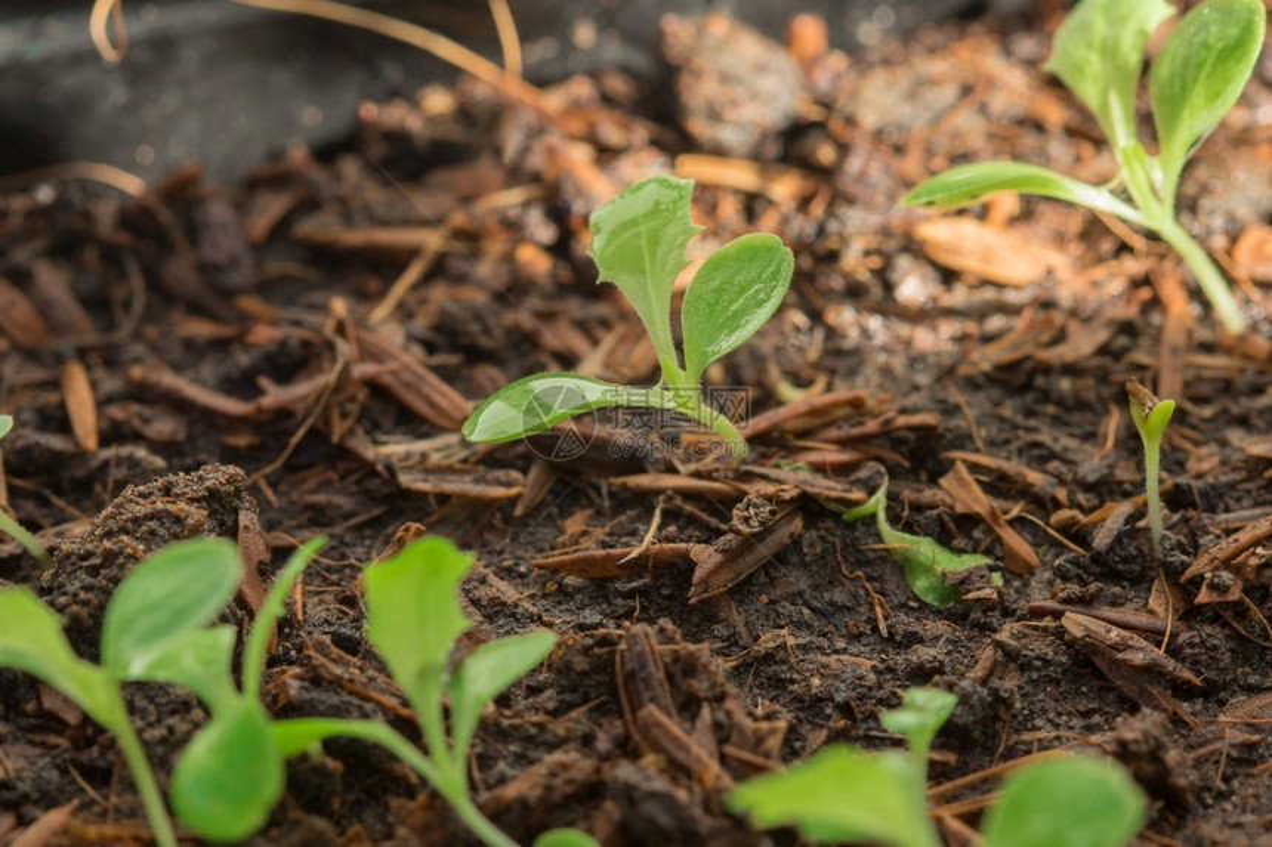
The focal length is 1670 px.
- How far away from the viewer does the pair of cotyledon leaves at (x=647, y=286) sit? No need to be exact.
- That's 22 cm.
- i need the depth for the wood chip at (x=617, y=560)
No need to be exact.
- That's 23 cm.
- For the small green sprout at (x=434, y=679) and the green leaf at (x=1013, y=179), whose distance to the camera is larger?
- Probably the green leaf.
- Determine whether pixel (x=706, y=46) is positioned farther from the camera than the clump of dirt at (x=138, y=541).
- yes
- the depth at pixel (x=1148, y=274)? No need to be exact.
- It's roughly 29 cm from the lens.
